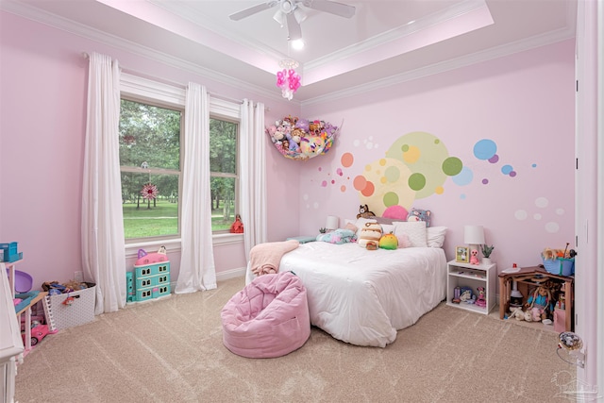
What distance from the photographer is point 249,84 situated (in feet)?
14.4

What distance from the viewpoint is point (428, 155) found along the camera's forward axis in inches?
148

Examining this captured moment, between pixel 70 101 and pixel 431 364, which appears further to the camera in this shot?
pixel 70 101

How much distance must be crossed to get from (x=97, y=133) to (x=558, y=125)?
177 inches

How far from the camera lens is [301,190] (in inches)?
203

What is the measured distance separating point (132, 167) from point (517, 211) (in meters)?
4.22

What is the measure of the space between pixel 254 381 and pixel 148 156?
112 inches

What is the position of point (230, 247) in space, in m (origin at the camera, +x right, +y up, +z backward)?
(-1.00, -0.65, -4.26)

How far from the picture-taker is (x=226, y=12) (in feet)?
10.3

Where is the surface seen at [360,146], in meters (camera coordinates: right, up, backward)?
(0.85, 0.80, -4.41)

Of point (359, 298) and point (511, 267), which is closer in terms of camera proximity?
point (359, 298)

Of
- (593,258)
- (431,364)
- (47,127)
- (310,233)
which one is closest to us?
(593,258)

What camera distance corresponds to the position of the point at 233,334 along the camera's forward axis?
7.20 ft

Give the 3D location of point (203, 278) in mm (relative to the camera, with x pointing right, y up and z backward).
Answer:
(-1232, -967, -3781)

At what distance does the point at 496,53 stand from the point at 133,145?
4.17m

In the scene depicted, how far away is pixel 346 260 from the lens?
2756 millimetres

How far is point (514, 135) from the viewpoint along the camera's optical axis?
3.18 m

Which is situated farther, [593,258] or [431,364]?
[431,364]

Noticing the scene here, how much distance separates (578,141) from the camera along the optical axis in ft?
6.64

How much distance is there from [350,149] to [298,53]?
150 centimetres

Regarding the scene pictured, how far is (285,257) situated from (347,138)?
91.5 inches

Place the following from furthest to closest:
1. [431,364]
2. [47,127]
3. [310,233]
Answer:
[310,233] → [47,127] → [431,364]

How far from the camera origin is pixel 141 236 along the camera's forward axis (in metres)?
3.59
